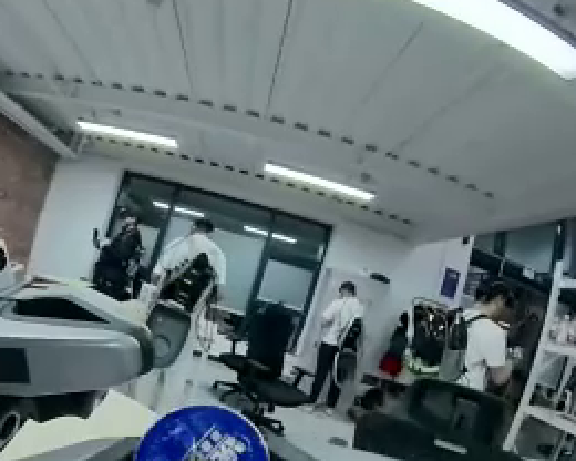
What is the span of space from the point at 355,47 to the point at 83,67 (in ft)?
8.426

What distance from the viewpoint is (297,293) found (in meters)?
5.053

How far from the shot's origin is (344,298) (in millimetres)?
4013

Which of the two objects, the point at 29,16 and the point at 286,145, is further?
the point at 286,145

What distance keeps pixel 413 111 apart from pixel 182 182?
343.9cm

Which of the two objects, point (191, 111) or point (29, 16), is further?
point (191, 111)

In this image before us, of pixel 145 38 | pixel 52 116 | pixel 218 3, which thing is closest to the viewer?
pixel 218 3

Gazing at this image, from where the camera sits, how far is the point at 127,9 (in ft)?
6.570

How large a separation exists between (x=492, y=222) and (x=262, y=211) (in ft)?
10.076

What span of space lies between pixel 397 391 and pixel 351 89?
421.2 centimetres

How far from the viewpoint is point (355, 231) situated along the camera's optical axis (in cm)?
521.8

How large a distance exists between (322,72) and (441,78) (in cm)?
82.9

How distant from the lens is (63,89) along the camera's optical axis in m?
3.001

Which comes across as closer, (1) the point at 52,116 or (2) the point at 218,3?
(2) the point at 218,3

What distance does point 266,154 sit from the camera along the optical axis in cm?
423.0

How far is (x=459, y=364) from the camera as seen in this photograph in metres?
1.972

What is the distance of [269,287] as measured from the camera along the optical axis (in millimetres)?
4989

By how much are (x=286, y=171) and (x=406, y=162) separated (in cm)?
124.8

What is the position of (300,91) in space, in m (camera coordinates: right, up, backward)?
(0.129, 1.151, -2.773)

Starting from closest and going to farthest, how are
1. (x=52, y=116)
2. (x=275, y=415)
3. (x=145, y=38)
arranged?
(x=145, y=38) < (x=275, y=415) < (x=52, y=116)

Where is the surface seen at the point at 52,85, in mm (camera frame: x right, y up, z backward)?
(-2479, 1694, -2974)

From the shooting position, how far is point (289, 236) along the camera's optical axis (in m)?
5.150

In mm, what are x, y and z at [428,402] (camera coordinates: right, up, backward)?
(426, -478, -900)
